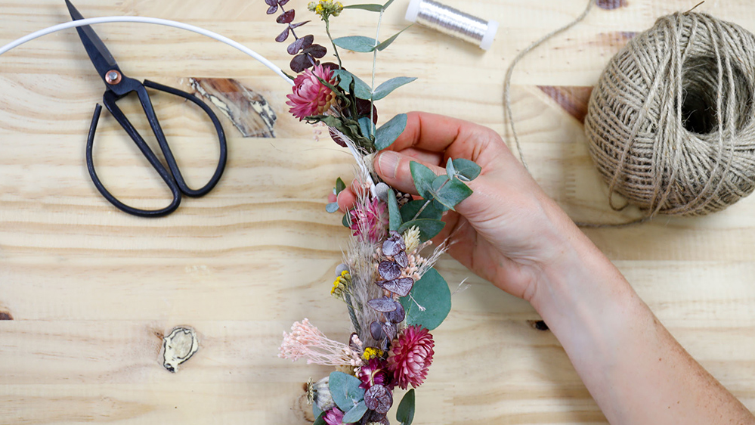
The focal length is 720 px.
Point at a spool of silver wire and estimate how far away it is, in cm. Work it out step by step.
Location: (450, 20)
Edge pixels: (409, 5), (493, 37)
Span in the image = √((493 - 409)² + (37 - 5)²) = 90 px
Real span ≈ 5.6 cm
Depth = focal length · real span / span in the image = 720 · 5.6 / 90 = 44.8 cm
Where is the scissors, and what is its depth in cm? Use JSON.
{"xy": [109, 102], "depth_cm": 43.0}
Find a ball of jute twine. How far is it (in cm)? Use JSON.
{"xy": [688, 117], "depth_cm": 42.7}
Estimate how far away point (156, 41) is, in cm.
44.7
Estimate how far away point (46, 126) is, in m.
0.440
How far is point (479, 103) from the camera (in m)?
0.463
